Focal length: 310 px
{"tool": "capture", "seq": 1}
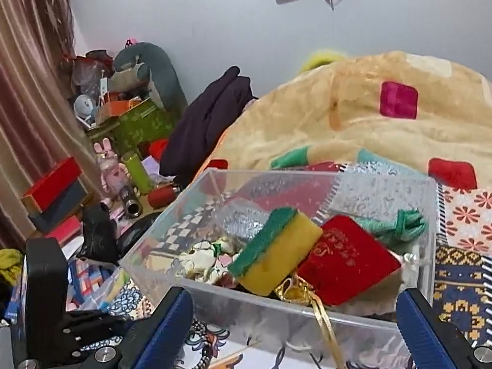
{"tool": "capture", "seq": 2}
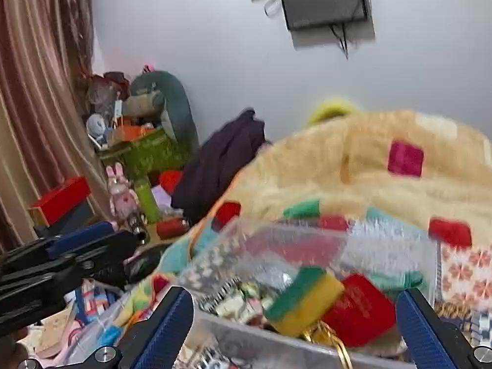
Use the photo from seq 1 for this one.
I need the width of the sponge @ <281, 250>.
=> roughly 3.8 cm
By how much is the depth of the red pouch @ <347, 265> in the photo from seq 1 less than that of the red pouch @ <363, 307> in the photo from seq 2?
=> 4.5 cm
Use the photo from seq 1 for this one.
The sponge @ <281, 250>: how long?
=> roughly 6.6 cm
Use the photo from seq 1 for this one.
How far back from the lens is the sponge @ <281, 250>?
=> roughly 20.7 cm
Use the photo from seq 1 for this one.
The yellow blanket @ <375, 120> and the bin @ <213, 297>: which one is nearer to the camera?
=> the bin
